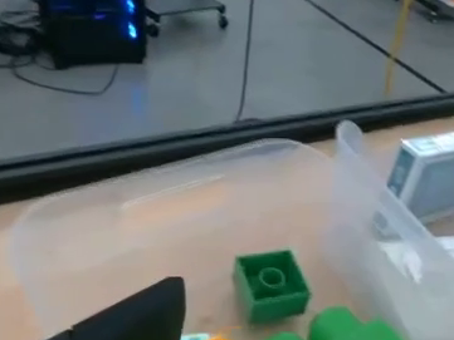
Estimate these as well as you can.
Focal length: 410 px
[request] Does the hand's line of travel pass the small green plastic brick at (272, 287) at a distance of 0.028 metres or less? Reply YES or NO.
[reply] NO
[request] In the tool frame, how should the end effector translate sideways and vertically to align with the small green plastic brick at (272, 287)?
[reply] left: 0.017 metres, down: 0.050 metres
